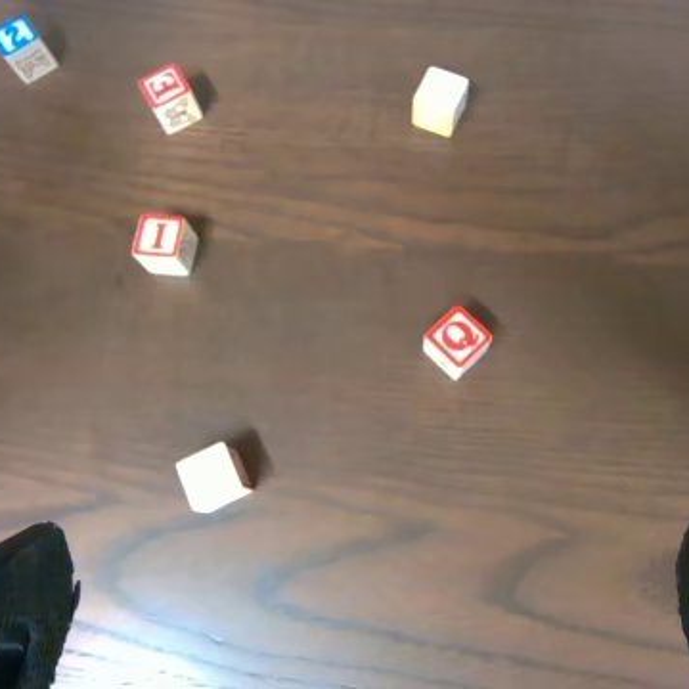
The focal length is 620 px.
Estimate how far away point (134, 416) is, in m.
0.401
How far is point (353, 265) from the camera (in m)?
0.423
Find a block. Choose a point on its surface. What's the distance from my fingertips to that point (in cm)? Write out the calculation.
Where the fingertips would meet: pixel (364, 569), depth ≈ 9.5 cm
Block: pixel (458, 337), depth ≈ 37.3 cm
Ahead = object depth − fingertip depth = 37.3 − 9.5 = 27.8 cm
Right of the fingertips ≈ 5.6 cm
Down from the fingertips ≈ -3.7 cm
Distance = √(ahead² + right² + down²) = √(27.8² + 5.6² + (-3.7)²) = 28.6 cm
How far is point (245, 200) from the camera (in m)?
0.442
